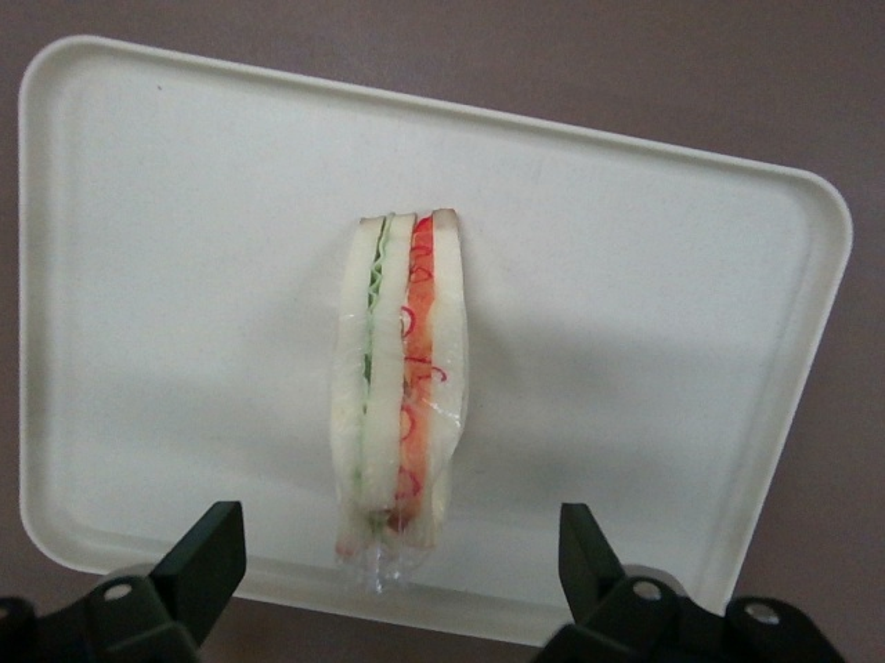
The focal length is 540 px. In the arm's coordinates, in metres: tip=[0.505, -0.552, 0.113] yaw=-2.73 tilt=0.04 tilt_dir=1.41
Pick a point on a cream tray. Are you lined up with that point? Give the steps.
Cream tray: pixel (166, 250)
Going straight down, the gripper lands at: (412, 476)
Offset right in the picture ≈ -0.124 m
Offset up in the picture ≈ 0.075 m
Picture right, in the arm's axes = (cos(yaw), sin(yaw)) = (cos(-2.73), sin(-2.73)) = (-0.916, -0.400)
Picture up, in the arm's axes = (-sin(yaw), cos(yaw)) = (0.400, -0.916)
Move = offset right × picture right + offset up × picture up = -0.124 × (-0.916, -0.400) + 0.075 × (0.400, -0.916) = (0.144, -0.019) m
Target = tip + move = (0.505, -0.552) + (0.144, -0.019) = (0.649, -0.571) m
Distance to move = √(0.144² + (-0.019)²) = 0.145 m
Lined up (within 0.02 m)? 0.145 ≥ 0.02, so no
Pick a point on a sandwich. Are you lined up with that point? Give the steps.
Sandwich: pixel (398, 415)
Going straight down, the gripper lands at: (412, 476)
Offset right in the picture ≈ -0.005 m
Offset up in the picture ≈ 0.019 m
Picture right, in the arm's axes = (cos(yaw), sin(yaw)) = (cos(-2.73), sin(-2.73)) = (-0.916, -0.400)
Picture up, in the arm's axes = (-sin(yaw), cos(yaw)) = (0.400, -0.916)
Move = offset right × picture right + offset up × picture up = -0.005 × (-0.916, -0.400) + 0.019 × (0.400, -0.916) = (0.012, -0.015) m
Target = tip + move = (0.505, -0.552) + (0.012, -0.015) = (0.517, -0.567) m
Distance to move = √(0.012² + (-0.015)²) = 0.019 m
Lined up (within 0.02 m)? 0.019 < 0.02, so yes
